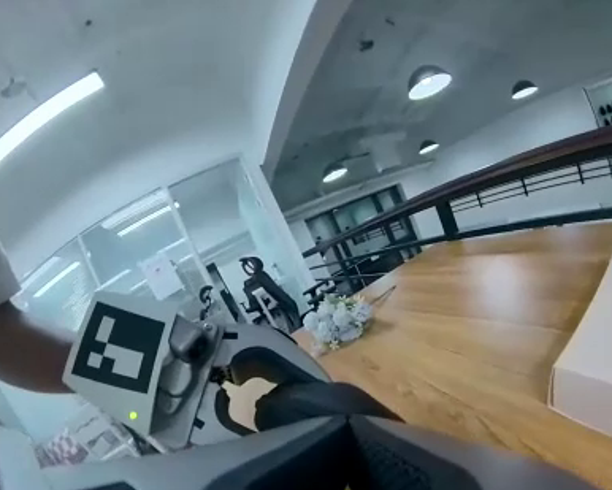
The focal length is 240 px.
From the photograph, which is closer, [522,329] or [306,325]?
[522,329]

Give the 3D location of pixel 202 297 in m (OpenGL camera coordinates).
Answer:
(-1.002, -0.467, -2.225)

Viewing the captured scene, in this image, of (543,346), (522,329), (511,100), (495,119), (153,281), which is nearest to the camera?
(543,346)

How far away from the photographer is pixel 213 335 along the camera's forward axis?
0.596ft

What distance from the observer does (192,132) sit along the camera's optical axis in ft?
8.563

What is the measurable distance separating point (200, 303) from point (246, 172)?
1.516 meters

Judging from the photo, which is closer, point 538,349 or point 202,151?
point 538,349

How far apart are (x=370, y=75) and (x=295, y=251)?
275.6 centimetres

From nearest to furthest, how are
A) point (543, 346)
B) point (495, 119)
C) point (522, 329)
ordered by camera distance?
point (543, 346) → point (522, 329) → point (495, 119)

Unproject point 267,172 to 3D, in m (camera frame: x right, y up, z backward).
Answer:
(-0.483, 0.898, -3.017)

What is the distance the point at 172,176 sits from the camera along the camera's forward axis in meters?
2.566

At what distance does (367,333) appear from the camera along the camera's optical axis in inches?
17.86

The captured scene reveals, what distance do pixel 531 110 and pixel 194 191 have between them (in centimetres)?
554.3

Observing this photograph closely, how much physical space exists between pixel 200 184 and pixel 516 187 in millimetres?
5484

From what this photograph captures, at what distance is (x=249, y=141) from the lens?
277.3cm

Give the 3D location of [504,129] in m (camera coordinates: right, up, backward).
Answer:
(3.654, 2.461, -3.628)

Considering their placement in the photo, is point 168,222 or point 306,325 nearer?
point 306,325

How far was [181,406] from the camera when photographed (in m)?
0.143

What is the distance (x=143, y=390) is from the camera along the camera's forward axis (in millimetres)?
124

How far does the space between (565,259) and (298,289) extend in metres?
2.674

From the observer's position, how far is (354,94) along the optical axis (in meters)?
3.564

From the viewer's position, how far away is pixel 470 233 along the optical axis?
84.3 centimetres

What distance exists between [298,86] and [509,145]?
4.467 metres
